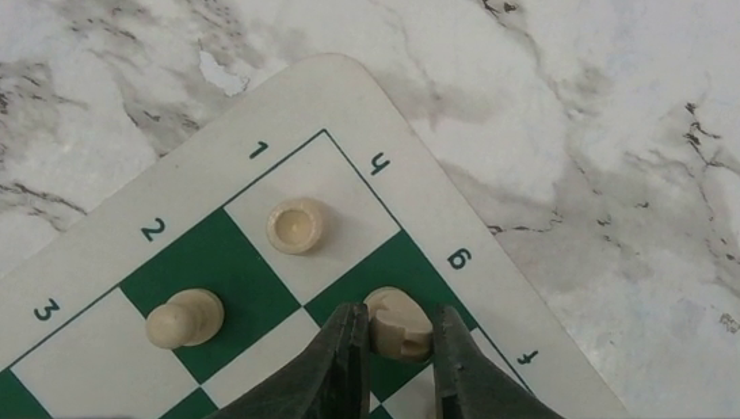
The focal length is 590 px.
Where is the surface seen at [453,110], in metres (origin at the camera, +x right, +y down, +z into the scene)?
(0.026, -0.030, 0.180)

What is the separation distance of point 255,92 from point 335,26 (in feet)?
0.102

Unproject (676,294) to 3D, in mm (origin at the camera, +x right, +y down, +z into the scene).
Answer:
(97, 27, 177)

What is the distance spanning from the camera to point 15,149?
177mm

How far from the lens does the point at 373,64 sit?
18.0 cm

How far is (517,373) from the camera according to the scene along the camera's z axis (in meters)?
0.173

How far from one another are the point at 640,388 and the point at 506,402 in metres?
0.117

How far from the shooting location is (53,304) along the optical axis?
0.173 m

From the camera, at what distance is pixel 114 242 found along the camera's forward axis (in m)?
0.175

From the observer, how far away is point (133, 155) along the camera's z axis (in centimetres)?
17.8

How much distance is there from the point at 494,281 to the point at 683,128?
0.079m

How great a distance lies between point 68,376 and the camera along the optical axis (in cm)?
17.2

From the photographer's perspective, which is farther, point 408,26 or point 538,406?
point 408,26

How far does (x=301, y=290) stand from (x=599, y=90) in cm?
11.1

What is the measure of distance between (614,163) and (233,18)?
12.4cm

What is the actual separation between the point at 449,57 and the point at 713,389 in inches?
5.28

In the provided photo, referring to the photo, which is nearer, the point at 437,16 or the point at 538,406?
the point at 538,406

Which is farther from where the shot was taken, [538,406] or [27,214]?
[27,214]

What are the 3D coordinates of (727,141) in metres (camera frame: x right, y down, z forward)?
(0.115, -0.022, 0.180)

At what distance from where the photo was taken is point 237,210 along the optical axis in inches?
6.92

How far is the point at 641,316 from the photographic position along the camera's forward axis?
0.578 feet
